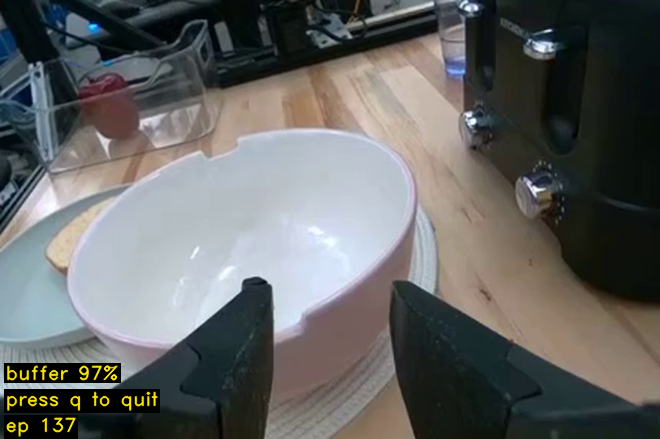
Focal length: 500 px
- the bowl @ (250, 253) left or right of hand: left
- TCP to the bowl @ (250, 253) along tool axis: 222 mm
